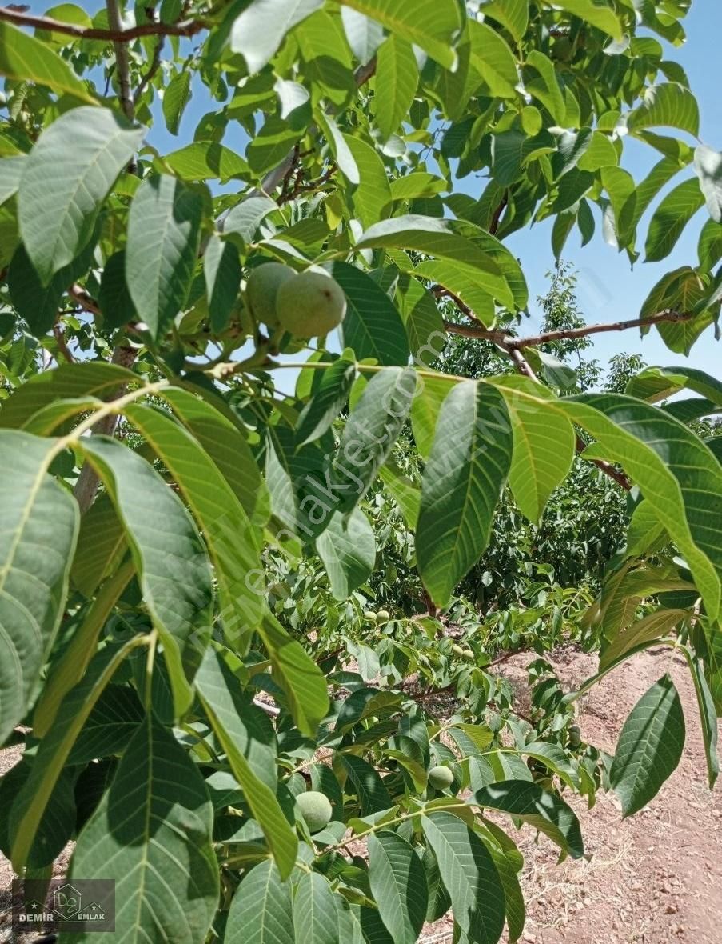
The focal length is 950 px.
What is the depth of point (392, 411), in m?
0.56
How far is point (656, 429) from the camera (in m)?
0.53
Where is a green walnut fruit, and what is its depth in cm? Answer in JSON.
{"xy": [310, 305], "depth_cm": 55.5}
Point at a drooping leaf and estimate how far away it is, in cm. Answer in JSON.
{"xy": [161, 557], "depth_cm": 42.0}
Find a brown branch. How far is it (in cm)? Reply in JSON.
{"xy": [561, 334], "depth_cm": 98.4}
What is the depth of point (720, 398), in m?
0.73
